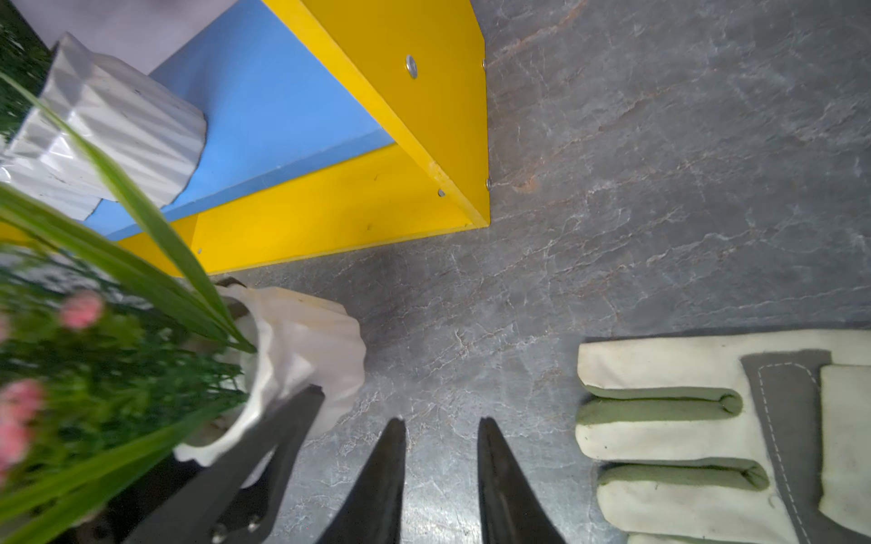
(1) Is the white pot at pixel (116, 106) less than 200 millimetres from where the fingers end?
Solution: no
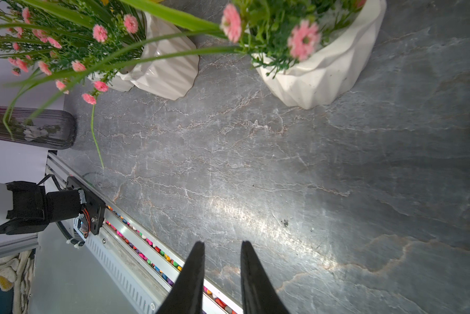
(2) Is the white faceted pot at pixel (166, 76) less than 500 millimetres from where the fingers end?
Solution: yes
